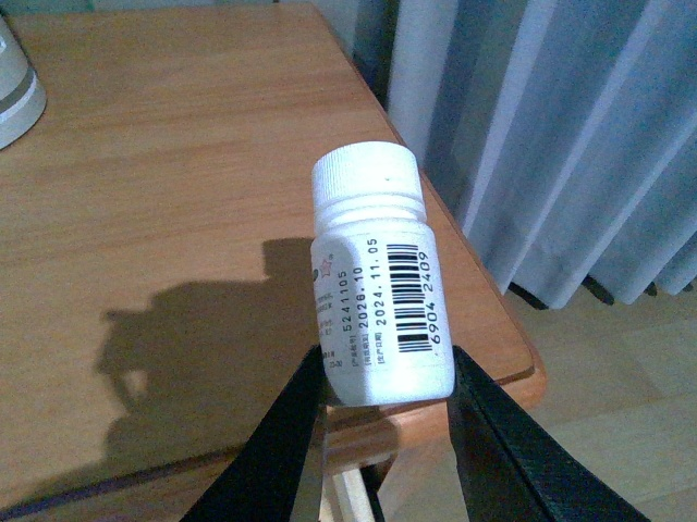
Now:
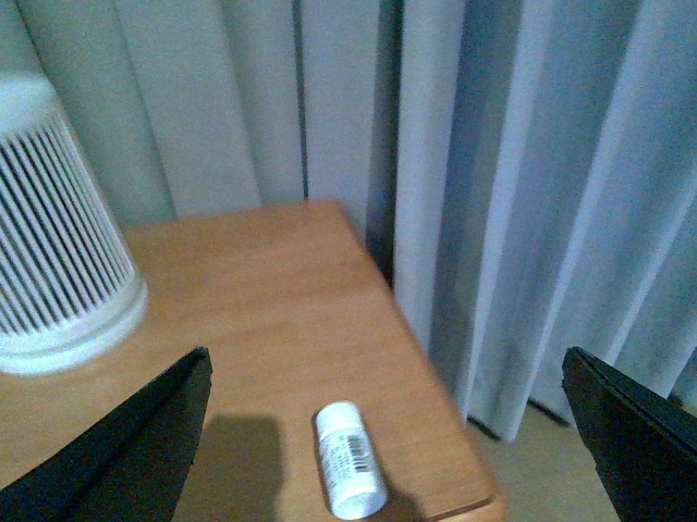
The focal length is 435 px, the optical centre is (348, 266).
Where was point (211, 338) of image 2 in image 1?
[134, 155]
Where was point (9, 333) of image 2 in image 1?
out of view
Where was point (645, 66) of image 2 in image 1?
out of view
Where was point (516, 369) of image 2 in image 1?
[510, 246]
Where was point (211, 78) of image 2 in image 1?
out of view
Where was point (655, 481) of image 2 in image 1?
on the gripper
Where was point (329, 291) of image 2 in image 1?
[305, 108]
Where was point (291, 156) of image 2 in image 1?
out of view
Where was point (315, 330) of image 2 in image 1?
[283, 151]
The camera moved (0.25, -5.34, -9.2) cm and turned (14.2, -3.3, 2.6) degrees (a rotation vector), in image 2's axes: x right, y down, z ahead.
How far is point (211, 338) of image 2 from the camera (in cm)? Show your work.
In image 1: (134, 155)
Lens distortion: small
With the camera's turn undone = (134, 155) rotated by (-14.2, 3.3, -2.6) degrees = (168, 275)
Parallax in y = 275 - 338 = -63 px
Pixels from centre = 275 - 266 = 9 px
Depth = (focal length · move down - pixels from centre · move ahead) / parallax = (435 · (-5.34) - 9 · (-9.2)) / (-63) = (-2322.9 - (-82.8)) / (-63) = -2240.1 / (-63) = 35.6 cm
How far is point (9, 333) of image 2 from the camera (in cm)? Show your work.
In image 1: out of view, so can't triangulate
Depth ≈ 30.1 cm
